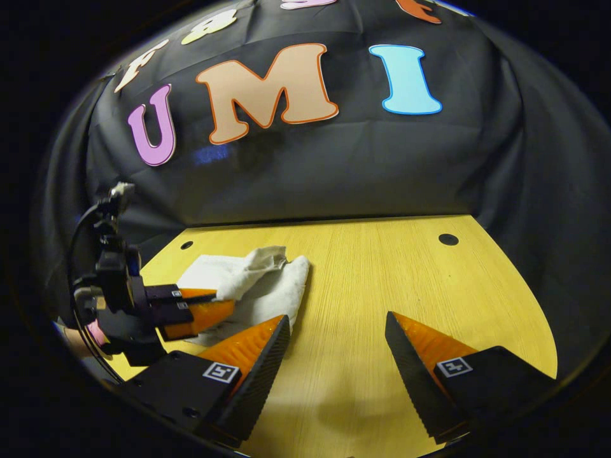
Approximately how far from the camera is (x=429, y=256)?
0.45 metres

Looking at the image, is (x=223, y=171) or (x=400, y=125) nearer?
(x=400, y=125)

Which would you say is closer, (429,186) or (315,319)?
(315,319)

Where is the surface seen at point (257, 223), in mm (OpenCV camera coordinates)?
(-186, -24, 772)

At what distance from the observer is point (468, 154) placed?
0.40m

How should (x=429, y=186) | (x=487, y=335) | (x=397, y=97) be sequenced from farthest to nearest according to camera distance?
(x=429, y=186), (x=397, y=97), (x=487, y=335)

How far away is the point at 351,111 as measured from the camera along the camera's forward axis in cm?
44.0

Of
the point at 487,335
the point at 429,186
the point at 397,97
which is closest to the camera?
the point at 487,335

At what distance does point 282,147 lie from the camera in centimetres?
54.5

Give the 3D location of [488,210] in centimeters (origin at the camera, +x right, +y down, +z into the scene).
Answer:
(57.6, -7.5, 45.2)

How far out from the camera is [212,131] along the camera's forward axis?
533mm

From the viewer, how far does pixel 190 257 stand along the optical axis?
2.106 feet

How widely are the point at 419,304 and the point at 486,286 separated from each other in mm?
181

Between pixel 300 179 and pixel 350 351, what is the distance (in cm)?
52.5

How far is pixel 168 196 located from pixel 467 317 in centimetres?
107.8

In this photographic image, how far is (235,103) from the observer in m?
0.47

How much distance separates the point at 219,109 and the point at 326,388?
0.80m

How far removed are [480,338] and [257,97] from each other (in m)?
0.83

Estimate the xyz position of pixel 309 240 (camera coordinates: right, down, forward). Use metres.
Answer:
(0.012, 0.040, 0.615)

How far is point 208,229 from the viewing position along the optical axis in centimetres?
81.1

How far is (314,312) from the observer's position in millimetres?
381

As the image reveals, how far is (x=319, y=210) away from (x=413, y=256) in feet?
1.12

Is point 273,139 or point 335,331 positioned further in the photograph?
point 273,139
